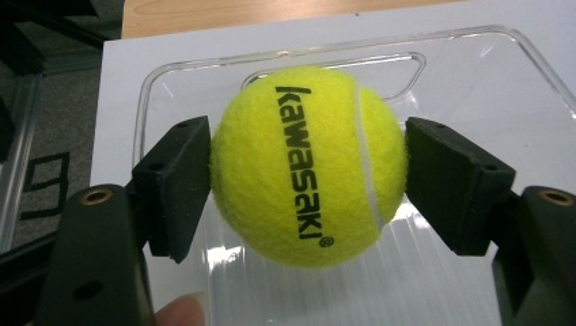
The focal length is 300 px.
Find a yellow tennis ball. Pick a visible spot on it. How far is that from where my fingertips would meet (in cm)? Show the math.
Where the fingertips would meet: pixel (301, 150), depth ≈ 10.8 cm
Yellow tennis ball: pixel (309, 158), depth ≈ 6.8 cm
Ahead = object depth − fingertip depth = 6.8 − 10.8 = -4.0 cm
Right of the fingertips ≈ 0.0 cm
Down from the fingertips ≈ 0.4 cm
Total distance = √(ahead² + right² + down²) = √((-4.0)² + 0.0² + 0.4²) = 4.0 cm
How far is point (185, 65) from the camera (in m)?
0.115
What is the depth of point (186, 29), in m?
0.266
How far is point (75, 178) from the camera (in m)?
0.879
